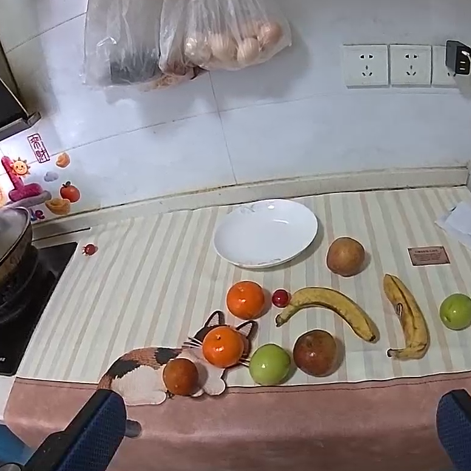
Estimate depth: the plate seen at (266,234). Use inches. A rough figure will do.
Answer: 30
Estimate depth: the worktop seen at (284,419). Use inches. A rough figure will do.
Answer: 20
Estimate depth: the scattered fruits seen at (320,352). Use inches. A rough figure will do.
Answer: 20
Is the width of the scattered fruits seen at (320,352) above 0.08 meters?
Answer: No
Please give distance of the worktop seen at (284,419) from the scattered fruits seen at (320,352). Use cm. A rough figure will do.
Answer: 11
